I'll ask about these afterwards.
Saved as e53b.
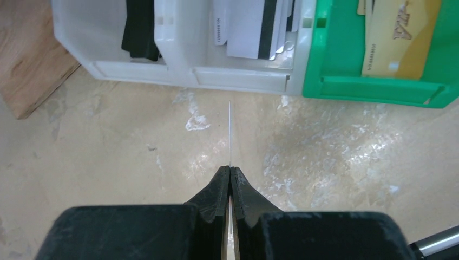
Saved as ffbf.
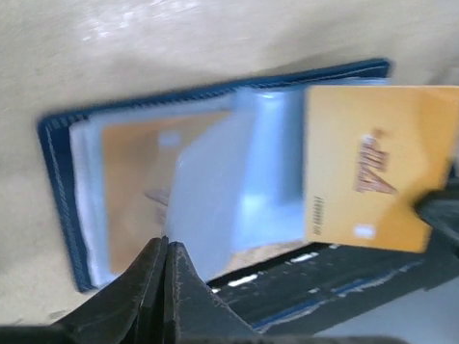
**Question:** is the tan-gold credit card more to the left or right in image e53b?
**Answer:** right

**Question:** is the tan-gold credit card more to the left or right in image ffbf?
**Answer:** right

